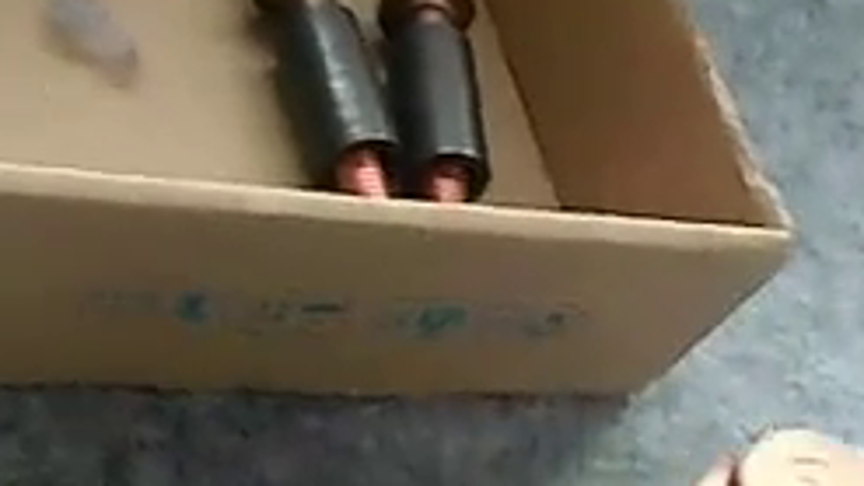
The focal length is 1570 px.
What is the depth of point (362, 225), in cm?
23.4
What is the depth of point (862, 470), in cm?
14.8
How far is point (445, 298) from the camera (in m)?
0.259
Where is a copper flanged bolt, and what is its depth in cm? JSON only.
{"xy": [330, 85], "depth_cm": 29.8}
